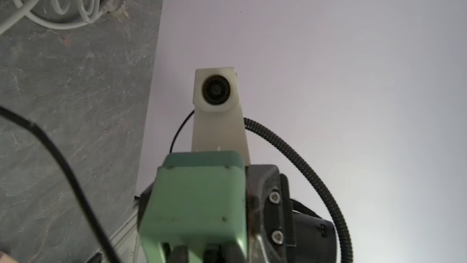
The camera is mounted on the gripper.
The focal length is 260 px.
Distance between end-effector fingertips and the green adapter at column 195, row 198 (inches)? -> That's about 0.8in.
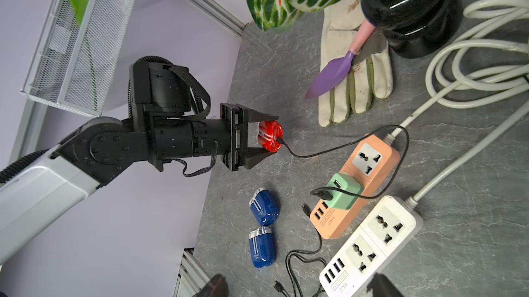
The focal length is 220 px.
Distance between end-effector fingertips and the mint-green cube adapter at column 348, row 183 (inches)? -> That's about 7.5in.
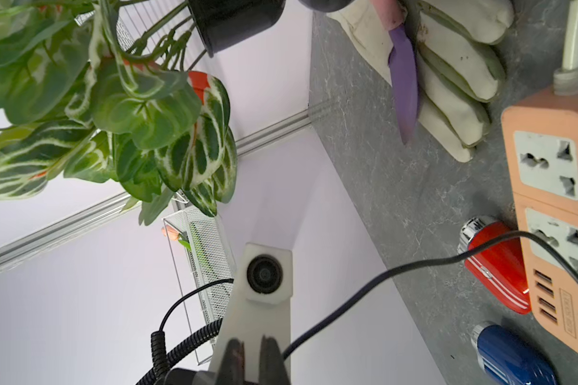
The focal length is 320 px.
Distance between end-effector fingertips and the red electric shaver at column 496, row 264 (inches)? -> That's about 10.1in.
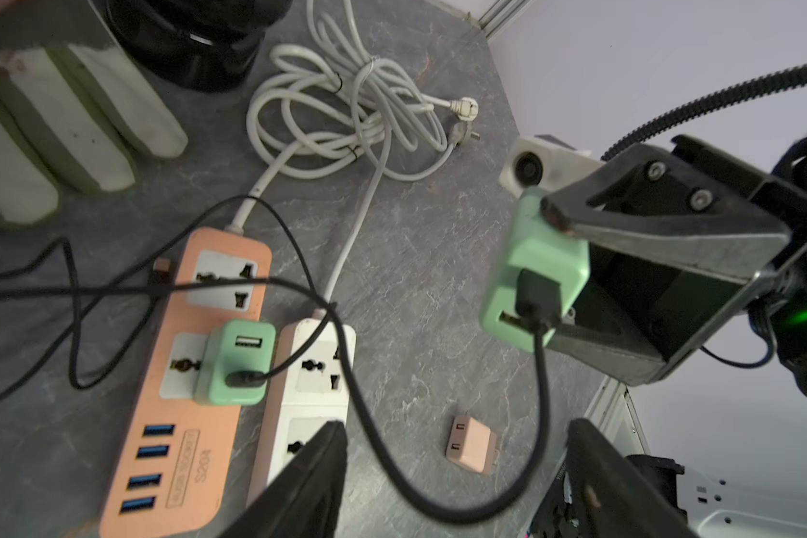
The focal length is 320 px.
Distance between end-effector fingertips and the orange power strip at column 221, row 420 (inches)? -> That's about 6.7in.
